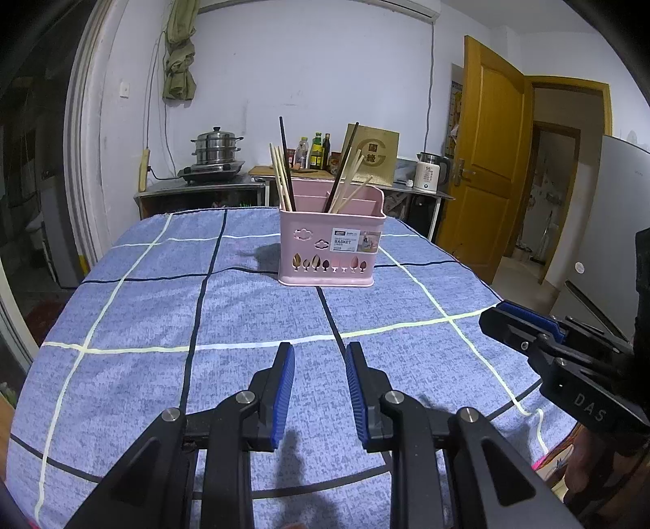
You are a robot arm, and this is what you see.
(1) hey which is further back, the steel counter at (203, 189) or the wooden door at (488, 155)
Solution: The wooden door.
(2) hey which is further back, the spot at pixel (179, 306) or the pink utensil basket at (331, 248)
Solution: The pink utensil basket at (331, 248).
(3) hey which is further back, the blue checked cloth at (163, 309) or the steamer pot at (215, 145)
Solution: The steamer pot.
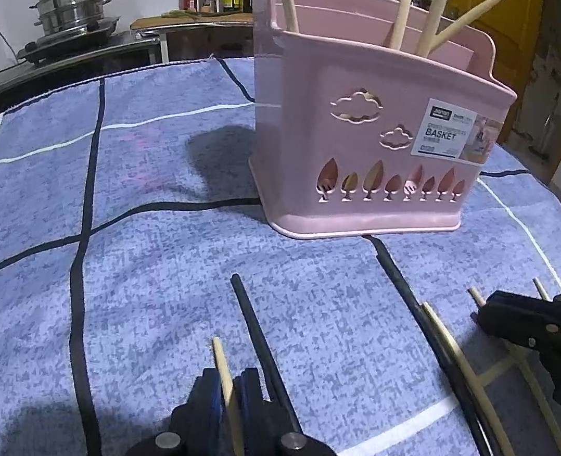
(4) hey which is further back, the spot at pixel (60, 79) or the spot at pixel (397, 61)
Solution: The spot at pixel (60, 79).
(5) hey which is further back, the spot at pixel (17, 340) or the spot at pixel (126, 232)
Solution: The spot at pixel (126, 232).
